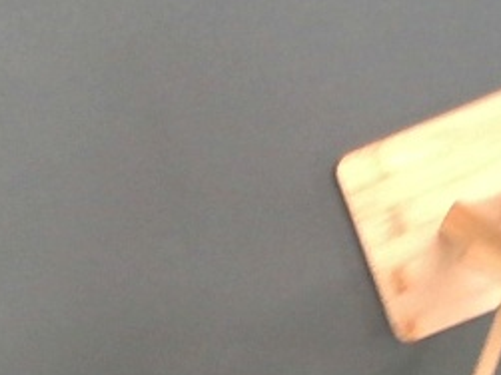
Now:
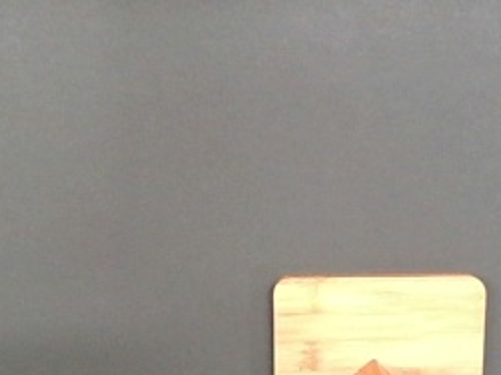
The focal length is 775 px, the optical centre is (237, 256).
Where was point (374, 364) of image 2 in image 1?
[457, 205]
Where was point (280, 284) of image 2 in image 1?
[341, 164]
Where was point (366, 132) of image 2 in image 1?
out of view
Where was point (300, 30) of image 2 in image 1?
out of view
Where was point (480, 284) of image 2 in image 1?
out of view
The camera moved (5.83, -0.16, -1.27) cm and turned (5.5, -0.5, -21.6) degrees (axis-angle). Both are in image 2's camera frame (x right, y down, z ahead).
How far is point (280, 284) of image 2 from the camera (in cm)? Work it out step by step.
Match in image 1: (341, 164)
Lens distortion: small
Corrected for the turn = (341, 164) rotated by (-5.5, 0.5, 21.6) degrees = (360, 283)
Disparity in x = 360 − 280 = 80 px
Pixels from centre = 360 − 237 = 123 px
Depth = (focal length × move right − pixels from centre × move ahead) ÷ disparity = (775 × 5.83 − 123 × (-1.27)) ÷ 80 = (4518.25 − (-156.21)) ÷ 80 = 4674.46 ÷ 80 = 58.4 cm
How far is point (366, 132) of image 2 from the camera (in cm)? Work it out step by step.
Match in image 1: out of view, so can't triangulate
Depth ≈ 57.5 cm
